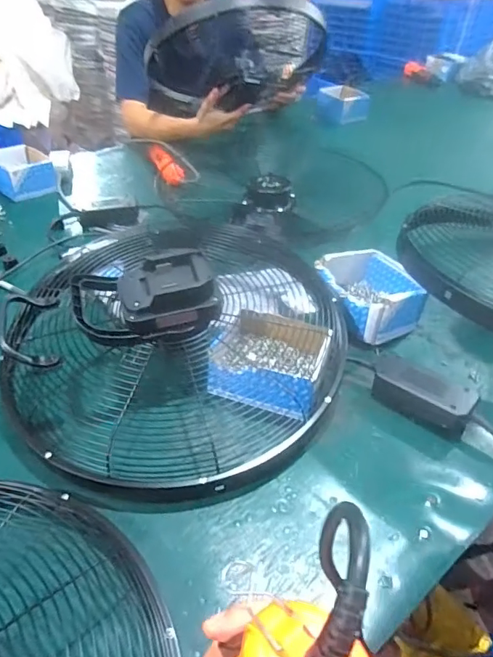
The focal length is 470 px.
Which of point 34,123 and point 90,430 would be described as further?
point 34,123

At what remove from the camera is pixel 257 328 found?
66.1 cm

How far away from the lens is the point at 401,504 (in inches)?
19.22

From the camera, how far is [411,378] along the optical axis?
0.593 m

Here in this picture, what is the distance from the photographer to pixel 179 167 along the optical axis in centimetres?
112.4

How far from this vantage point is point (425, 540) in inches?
17.91

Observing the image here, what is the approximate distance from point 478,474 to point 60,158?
3.676ft

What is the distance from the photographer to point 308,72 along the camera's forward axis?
128.0 centimetres

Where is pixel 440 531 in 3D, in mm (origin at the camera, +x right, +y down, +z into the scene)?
(189, 198, 463)

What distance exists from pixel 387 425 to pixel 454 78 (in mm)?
1824

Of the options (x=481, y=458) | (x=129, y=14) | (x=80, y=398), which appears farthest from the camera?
(x=129, y=14)

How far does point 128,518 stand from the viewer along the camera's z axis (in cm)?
46.4

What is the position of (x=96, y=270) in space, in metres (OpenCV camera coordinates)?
(-0.234, -0.091, 0.731)

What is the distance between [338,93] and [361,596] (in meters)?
1.657

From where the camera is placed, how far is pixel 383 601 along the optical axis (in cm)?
42.2

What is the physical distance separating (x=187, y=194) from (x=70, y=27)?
195.6 cm

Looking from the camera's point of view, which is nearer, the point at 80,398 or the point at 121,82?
the point at 80,398

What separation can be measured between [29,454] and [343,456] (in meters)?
0.358

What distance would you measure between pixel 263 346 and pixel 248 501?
8.45 inches

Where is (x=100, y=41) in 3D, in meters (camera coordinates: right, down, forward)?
(-0.749, -1.473, 2.421)

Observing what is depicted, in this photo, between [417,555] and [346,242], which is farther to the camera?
[346,242]

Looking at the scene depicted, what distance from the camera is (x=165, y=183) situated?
1.112m

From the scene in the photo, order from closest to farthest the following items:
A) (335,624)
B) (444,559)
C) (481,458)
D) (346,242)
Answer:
1. (335,624)
2. (444,559)
3. (481,458)
4. (346,242)
